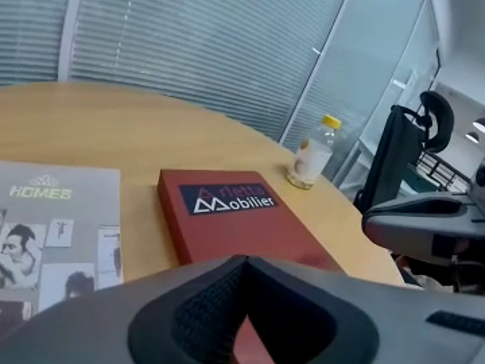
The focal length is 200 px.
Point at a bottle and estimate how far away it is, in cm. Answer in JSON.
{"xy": [317, 148], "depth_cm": 40.6}
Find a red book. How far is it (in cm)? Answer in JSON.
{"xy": [217, 213], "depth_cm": 22.7}
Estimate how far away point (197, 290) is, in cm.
6.9
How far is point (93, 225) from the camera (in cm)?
14.7
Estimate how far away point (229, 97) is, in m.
0.890
